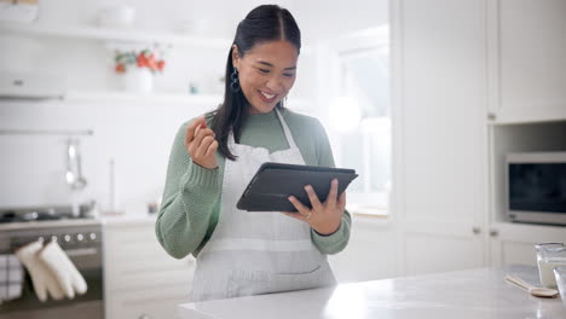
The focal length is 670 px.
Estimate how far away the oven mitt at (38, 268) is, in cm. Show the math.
Edges: (31, 242), (56, 299)
True size ≈ 34.8 cm
Size in pixels = √((56 - 31)² + (299 - 242)²) = 62 px
Depth = focal length · true size / size in pixels = 670 · 34.8 / 62 = 376.1 cm
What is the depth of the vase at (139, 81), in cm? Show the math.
Edges: (122, 79), (153, 79)
True size ≈ 21.6 cm
Size in pixels = 153 - 122 = 31 px
Depth = focal length · true size / size in pixels = 670 · 21.6 / 31 = 466.8 cm
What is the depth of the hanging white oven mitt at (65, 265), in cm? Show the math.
Edges: (45, 244), (82, 294)
True size ≈ 35.3 cm
Size in pixels = √((82 - 45)² + (294 - 244)²) = 62 px
Depth = focal length · true size / size in pixels = 670 · 35.3 / 62 = 381.5 cm
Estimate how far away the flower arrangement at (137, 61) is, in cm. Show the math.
Edges: (113, 62), (164, 60)
True size ≈ 34.6 cm
Size in pixels = √((164 - 113)² + (62 - 60)²) = 51 px
Depth = focal length · true size / size in pixels = 670 · 34.6 / 51 = 454.5 cm
